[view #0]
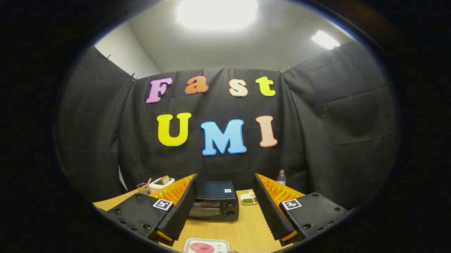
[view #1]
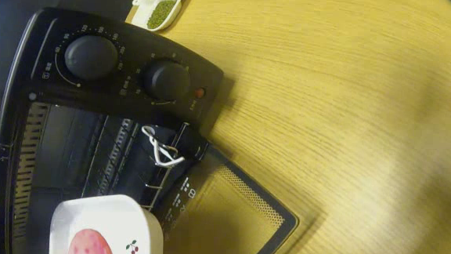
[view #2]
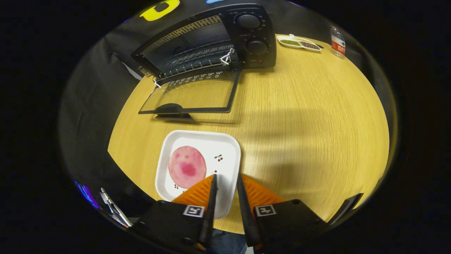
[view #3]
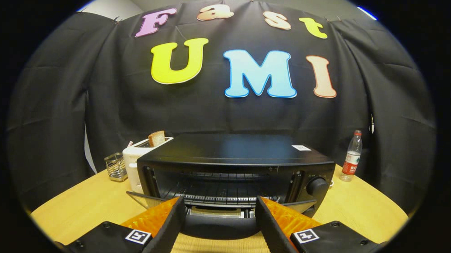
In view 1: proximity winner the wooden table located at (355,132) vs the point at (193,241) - the wooden table located at (355,132)
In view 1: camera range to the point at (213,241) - 8 in
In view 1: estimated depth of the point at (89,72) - 6 in
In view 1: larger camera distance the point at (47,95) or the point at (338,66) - the point at (338,66)
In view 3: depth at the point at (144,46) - 25 in
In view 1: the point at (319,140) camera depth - 7 in
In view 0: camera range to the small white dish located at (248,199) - 23 in
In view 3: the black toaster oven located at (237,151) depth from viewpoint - 10 in
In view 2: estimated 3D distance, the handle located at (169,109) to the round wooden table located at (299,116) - 9 in
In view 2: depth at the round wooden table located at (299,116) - 6 in
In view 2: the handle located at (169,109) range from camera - 7 in
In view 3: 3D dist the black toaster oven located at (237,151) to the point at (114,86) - 32 in
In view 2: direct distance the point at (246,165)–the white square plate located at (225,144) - 2 in
